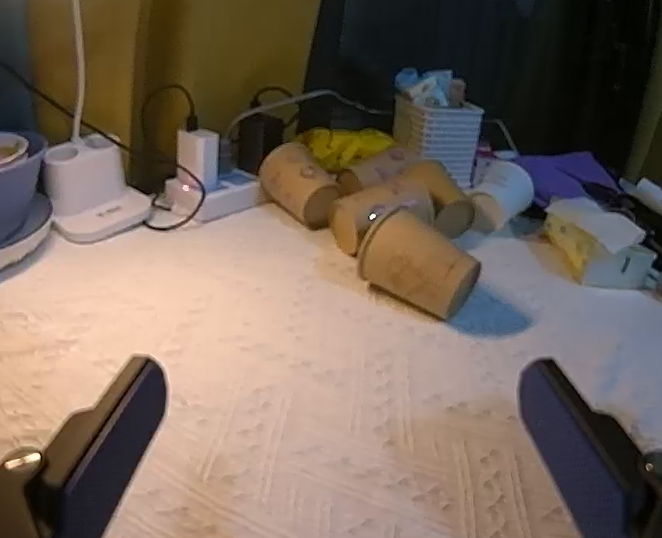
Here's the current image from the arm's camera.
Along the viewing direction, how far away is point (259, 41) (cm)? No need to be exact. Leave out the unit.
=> 51
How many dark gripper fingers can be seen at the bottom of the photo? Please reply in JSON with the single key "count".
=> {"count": 2}
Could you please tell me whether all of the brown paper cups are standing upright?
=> No, the brown paper cups are lying on their sides.
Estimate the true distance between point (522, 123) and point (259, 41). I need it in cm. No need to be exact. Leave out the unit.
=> 76
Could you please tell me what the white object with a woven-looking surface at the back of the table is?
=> It is a small white basket with some items in it.
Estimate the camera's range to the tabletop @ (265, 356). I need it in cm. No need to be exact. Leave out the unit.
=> 33
